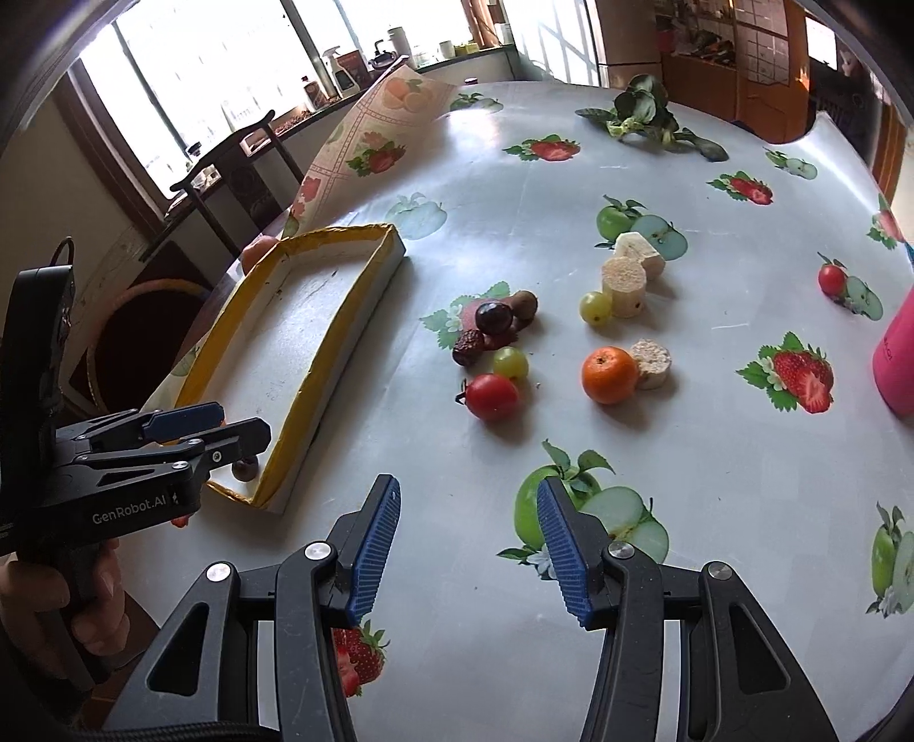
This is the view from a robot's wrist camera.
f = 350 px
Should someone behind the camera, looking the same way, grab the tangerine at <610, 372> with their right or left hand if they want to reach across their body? left
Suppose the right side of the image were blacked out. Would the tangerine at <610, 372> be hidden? yes
